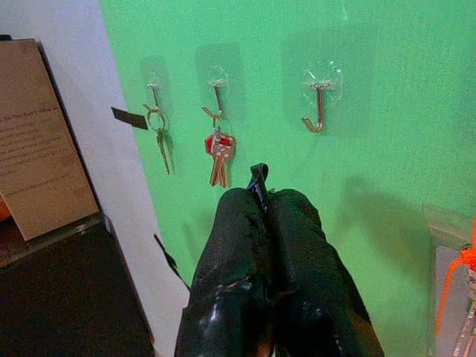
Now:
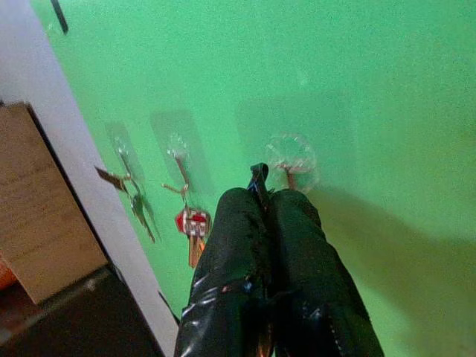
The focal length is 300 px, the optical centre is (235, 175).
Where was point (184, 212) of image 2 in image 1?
[214, 135]
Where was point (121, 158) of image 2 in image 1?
[151, 92]
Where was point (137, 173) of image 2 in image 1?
[166, 106]
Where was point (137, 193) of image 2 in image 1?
[162, 127]
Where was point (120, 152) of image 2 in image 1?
[152, 85]
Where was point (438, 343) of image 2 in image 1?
[408, 214]
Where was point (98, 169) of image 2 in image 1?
[115, 110]
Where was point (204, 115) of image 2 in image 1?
[252, 46]
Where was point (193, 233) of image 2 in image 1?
[218, 154]
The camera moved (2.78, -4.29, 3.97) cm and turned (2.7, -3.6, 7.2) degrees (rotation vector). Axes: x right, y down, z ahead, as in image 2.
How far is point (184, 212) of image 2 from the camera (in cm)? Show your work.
In image 1: (214, 135)
Lens distortion: small
With the camera's turn undone = (214, 135) rotated by (-2.7, 3.6, -7.2) degrees = (229, 151)
Shift in y = 151 - 212 = -61 px
Pixels from centre = 151 - 175 = -24 px
Depth = (focal length · move down - pixels from centre · move ahead) / shift = (300 · (-4.29) - (-24) · 3.97) / (-61) = (-1287 - (-95.28)) / (-61) = -1191.72 / (-61) = 19.5 cm
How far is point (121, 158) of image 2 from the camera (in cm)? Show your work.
In image 1: (151, 92)
Lens distortion: small
With the camera's turn undone = (151, 92) rotated by (-2.7, 3.6, -7.2) degrees = (163, 118)
Shift in x = 163 - 121 = 42 px
Pixels from centre = 163 - 235 = -72 px
Depth = (focal length · move right - pixels from centre · move ahead) / shift = (300 · 2.78 - (-72) · 3.97) / 42 = (834 - (-285.84)) / 42 = 1119.84 / 42 = 26.7 cm
